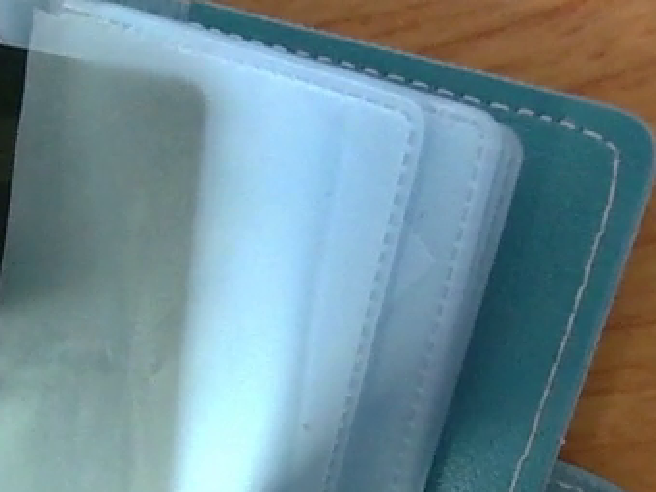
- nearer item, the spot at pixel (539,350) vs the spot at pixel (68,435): spot at pixel (539,350)
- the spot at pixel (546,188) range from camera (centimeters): 7.8
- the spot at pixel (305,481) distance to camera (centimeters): 8.7
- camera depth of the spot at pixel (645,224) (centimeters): 8.2
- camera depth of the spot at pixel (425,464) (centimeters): 8.3
